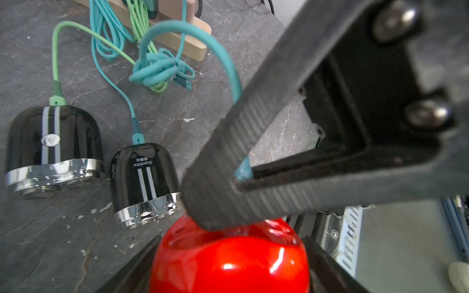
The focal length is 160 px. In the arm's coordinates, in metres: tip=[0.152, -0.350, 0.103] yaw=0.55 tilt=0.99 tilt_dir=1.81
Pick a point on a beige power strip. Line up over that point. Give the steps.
Beige power strip: at (194, 50)
Spot straight below the gripper: (233, 240)
Error right in the picture ~ -0.029 m
Error up in the picture ~ 0.238 m
Picture right, in the arm's axes = (cos(yaw), sin(yaw)) = (cos(0.55), sin(0.55)) = (0.853, 0.523)
Picture up, in the arm's axes = (-sin(yaw), cos(yaw)) = (-0.523, 0.853)
Move = error right * picture right + error up * picture up = -0.029 * (0.853, 0.523) + 0.238 * (-0.523, 0.853) = (-0.149, 0.188) m
New position = tip + move = (0.152, -0.350) + (-0.149, 0.188) = (0.003, -0.162) m
Distance to move = sqrt((-0.149)**2 + 0.188**2) = 0.240 m
Lined up already (within 0.02 m)? 0.240 >= 0.02, so no
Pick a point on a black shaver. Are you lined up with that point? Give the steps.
Black shaver: at (54, 151)
Spot straight below the gripper: (233, 240)
Error right in the picture ~ -0.121 m
Error up in the picture ~ 0.057 m
Picture right, in the arm's axes = (cos(yaw), sin(yaw)) = (cos(0.55), sin(0.55)) = (0.853, 0.523)
Picture up, in the arm's axes = (-sin(yaw), cos(yaw)) = (-0.523, 0.853)
Move = error right * picture right + error up * picture up = -0.121 * (0.853, 0.523) + 0.057 * (-0.523, 0.853) = (-0.133, -0.015) m
New position = tip + move = (0.152, -0.350) + (-0.133, -0.015) = (0.019, -0.365) m
Distance to move = sqrt((-0.133)**2 + (-0.015)**2) = 0.134 m
Lined up (within 0.02 m)? 0.134 >= 0.02, so no
